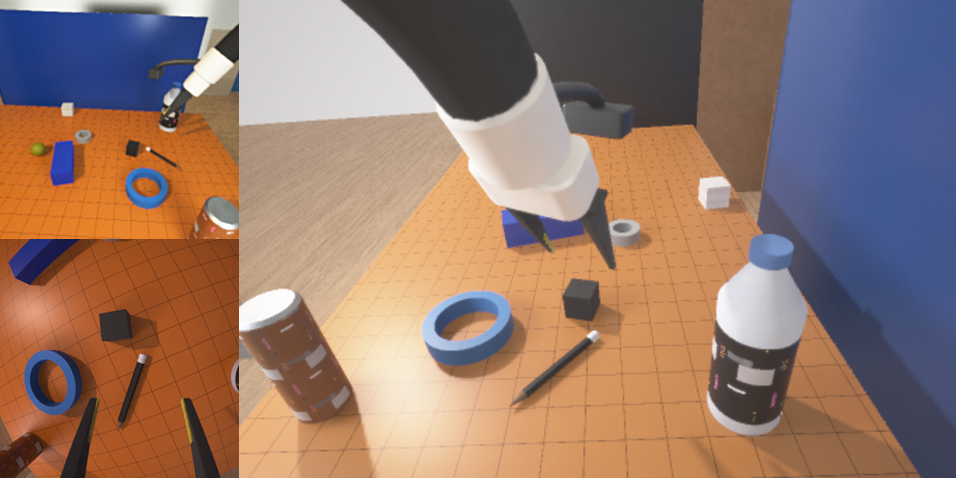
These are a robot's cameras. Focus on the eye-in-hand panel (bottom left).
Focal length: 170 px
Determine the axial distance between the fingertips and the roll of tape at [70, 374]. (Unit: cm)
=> 9.9 cm along the approach axis.
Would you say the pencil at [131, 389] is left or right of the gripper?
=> Hmm, left.
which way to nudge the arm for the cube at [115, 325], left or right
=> I'd say left.
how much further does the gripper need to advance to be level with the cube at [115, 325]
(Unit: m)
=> Still 0.116 m.
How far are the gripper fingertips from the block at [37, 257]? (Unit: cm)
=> Looks like 28.0 cm.
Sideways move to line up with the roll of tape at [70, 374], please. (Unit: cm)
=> Something like 10.3 cm left.
